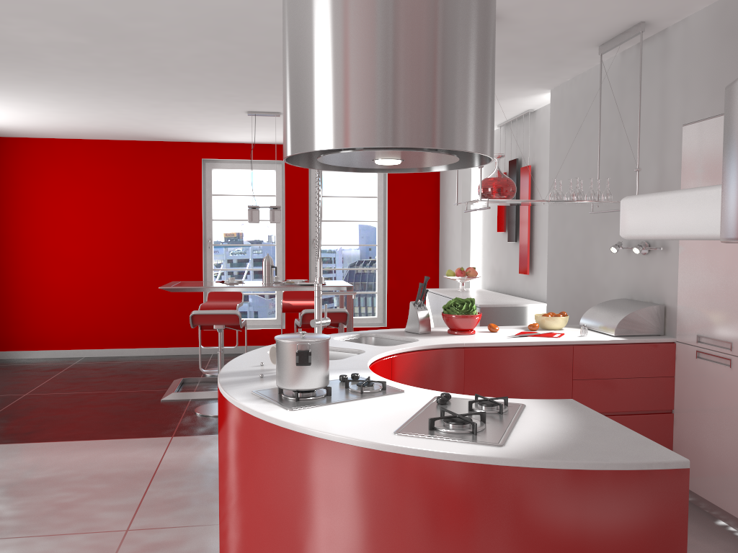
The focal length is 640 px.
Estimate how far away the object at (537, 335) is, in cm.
359.7
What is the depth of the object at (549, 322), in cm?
385.3
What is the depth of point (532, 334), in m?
3.567
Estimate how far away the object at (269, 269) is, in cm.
605.2
